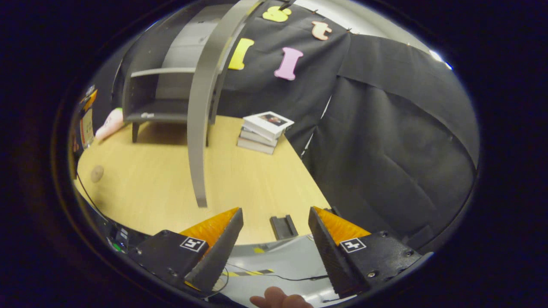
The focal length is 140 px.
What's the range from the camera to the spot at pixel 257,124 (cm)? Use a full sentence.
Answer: From the lens, the spot at pixel 257,124 is about 51.5 centimeters away.
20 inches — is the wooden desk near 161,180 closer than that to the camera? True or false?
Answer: True.
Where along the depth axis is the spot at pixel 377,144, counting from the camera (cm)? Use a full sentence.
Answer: Measured from the camera, the spot at pixel 377,144 is 66.4 centimeters away.
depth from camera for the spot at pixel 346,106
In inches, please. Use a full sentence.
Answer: Seen from the camera, the spot at pixel 346,106 lies at a depth of 33.1 inches.
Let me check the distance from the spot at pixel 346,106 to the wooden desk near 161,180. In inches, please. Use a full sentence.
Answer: The distance separating the spot at pixel 346,106 and the wooden desk near 161,180 is roughly 43.8 inches.
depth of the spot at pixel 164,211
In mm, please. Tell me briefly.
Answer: The depth of the spot at pixel 164,211 is 210 millimeters.
